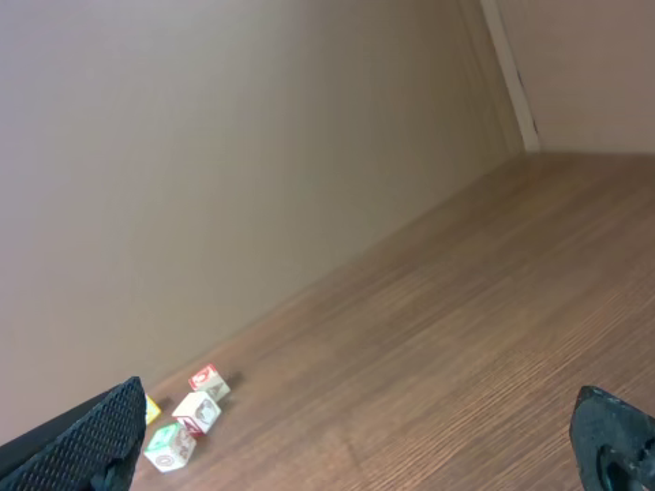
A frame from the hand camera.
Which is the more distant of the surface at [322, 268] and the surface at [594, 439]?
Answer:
surface at [322, 268]
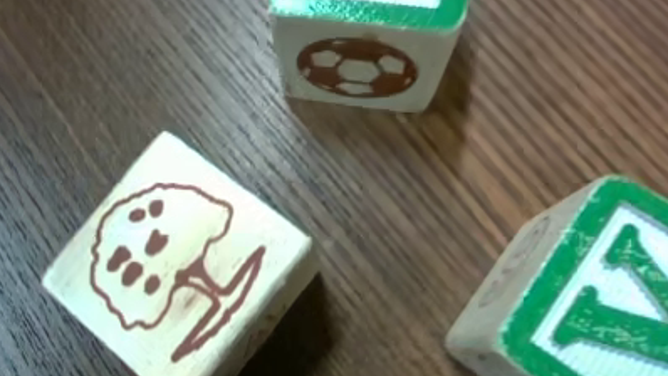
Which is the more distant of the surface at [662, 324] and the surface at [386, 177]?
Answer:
surface at [386, 177]
